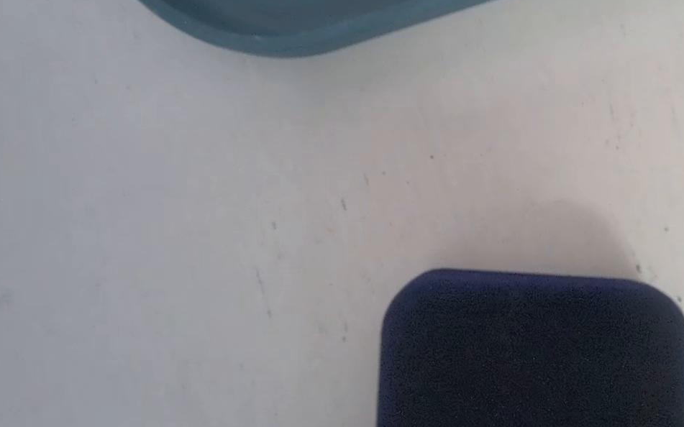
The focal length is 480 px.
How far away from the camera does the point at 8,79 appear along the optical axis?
13.7cm

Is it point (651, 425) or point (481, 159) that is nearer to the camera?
point (651, 425)

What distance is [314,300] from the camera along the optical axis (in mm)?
120

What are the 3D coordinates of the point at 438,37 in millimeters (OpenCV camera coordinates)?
(22, -38, 109)

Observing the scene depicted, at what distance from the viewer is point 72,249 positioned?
13.4 cm

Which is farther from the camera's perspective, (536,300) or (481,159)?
(481,159)

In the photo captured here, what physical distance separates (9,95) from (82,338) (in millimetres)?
54

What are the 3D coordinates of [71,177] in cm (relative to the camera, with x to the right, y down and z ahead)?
(-5.7, -0.8, 13.4)

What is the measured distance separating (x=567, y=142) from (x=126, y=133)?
0.101 metres

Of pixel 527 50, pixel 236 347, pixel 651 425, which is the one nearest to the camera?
pixel 651 425

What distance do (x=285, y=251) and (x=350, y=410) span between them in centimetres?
3.7

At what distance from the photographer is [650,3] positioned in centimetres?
9.4

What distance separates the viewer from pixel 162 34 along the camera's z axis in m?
0.128

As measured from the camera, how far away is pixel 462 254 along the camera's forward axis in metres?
0.109

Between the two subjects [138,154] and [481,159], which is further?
[138,154]

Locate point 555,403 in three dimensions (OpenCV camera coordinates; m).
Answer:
(0.039, 0.034, 0.085)

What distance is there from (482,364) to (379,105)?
2.29 inches

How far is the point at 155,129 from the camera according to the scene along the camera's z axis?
0.422ft

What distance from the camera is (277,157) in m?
0.121

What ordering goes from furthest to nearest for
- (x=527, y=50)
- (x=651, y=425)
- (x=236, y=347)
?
(x=236, y=347) → (x=527, y=50) → (x=651, y=425)

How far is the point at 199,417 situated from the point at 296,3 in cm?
8.9

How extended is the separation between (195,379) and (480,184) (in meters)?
0.076

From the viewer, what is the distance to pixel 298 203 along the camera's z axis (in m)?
0.120
